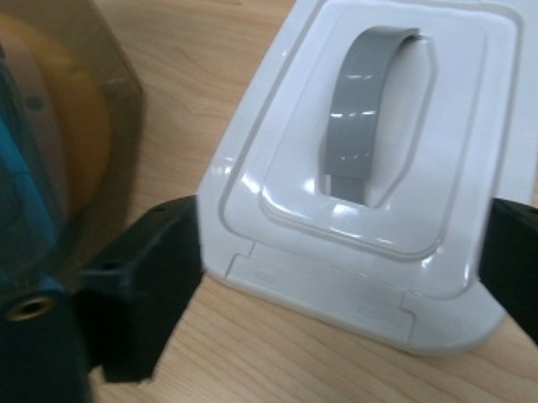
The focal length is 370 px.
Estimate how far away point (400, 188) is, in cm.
20.2
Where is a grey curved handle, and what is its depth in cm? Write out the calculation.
Pixel: (379, 41)
Endpoints: (332, 195), (388, 26)
Span in pixels = sqrt((388 - 332)^2 + (195 - 26)^2) = 178 px
Real span: about 10.1 cm
Depth = focal length * real span / span in pixels = 370 * 10.1 / 178 = 21.0 cm
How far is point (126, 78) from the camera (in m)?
0.27
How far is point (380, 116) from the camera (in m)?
0.22
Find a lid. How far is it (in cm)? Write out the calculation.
Pixel: (355, 239)
Endpoints: (234, 117), (531, 189)
Span in pixels = sqrt((531 - 234)^2 + (189 - 117)^2) = 306 px
Real span: about 17.3 cm
Depth = focal length * real span / span in pixels = 370 * 17.3 / 306 = 20.9 cm
